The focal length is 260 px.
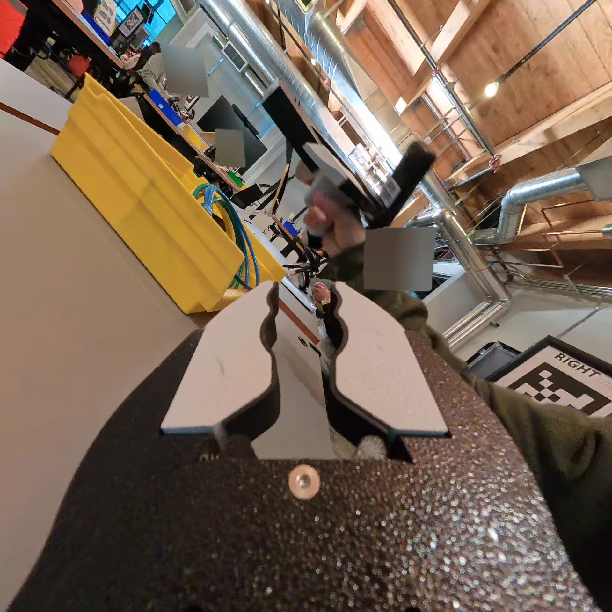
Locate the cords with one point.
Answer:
[245,238]

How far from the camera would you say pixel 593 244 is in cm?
254.1

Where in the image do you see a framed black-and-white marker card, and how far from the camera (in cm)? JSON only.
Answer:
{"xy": [563, 381], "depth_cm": 62.8}

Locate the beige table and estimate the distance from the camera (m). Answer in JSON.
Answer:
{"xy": [66, 298], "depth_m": 0.191}

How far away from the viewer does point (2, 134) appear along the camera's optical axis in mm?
267

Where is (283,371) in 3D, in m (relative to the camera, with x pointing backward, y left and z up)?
(-0.417, 0.037, -0.106)

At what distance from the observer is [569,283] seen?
9.439 feet

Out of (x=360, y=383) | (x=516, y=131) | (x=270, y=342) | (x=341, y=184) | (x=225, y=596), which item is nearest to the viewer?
(x=225, y=596)

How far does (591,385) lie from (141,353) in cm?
88.4

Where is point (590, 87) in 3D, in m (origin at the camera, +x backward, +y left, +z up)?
(-2.061, -2.284, 1.757)

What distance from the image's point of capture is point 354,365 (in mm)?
79

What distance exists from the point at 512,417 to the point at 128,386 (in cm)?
44.7

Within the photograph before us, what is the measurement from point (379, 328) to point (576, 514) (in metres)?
0.397

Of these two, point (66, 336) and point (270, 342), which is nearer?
point (270, 342)

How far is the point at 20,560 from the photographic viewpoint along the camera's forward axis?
0.096 metres

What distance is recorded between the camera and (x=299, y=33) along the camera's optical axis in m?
3.155

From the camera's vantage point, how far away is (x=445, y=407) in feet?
0.219

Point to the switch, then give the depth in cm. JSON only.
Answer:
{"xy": [409, 175], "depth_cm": 33.1}

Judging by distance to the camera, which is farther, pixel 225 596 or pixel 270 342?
pixel 270 342

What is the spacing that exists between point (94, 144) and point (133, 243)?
12.0cm

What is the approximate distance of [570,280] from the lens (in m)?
2.846
